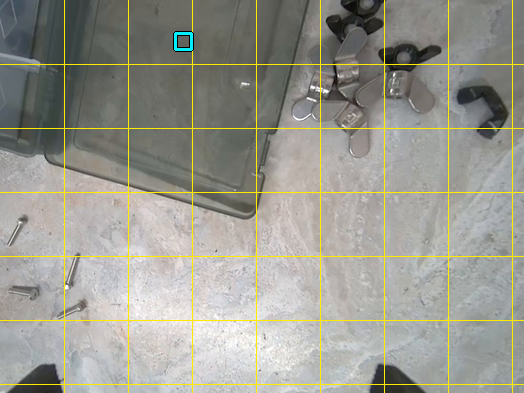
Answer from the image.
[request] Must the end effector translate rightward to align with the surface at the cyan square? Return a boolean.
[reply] False
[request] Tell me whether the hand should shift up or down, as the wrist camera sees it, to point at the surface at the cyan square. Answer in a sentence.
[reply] It has to go up to point at the surface at the cyan square.
